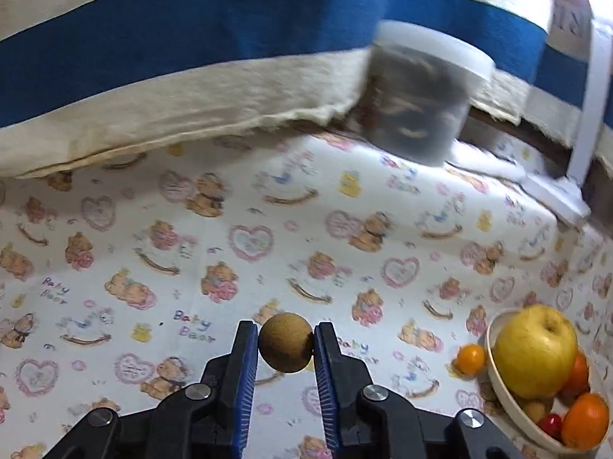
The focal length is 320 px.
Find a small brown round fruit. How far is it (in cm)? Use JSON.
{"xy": [286, 342], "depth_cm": 11.8}
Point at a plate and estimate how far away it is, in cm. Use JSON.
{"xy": [515, 415], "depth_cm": 18.1}
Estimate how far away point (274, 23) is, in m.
0.154
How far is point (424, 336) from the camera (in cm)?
27.6
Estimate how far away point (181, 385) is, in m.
0.193
